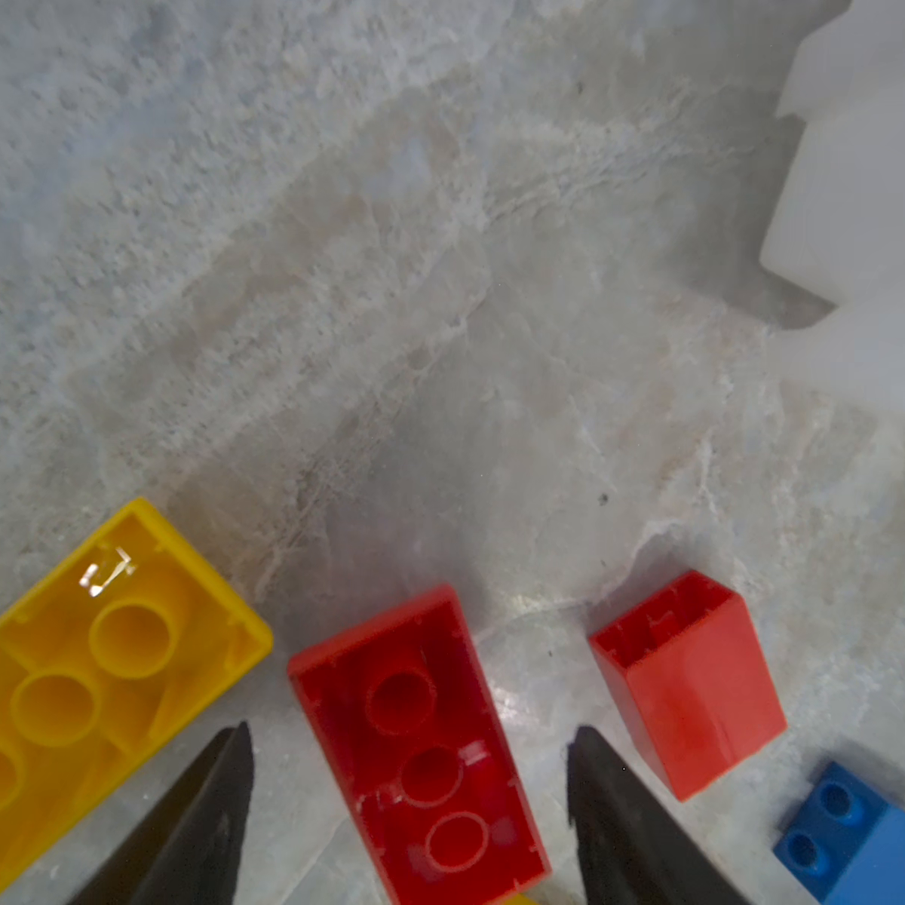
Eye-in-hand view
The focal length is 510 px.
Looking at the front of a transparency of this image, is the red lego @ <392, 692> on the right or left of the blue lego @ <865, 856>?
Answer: Left.
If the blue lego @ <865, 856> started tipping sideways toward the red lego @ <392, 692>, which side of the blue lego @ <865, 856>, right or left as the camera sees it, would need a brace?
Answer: Left.
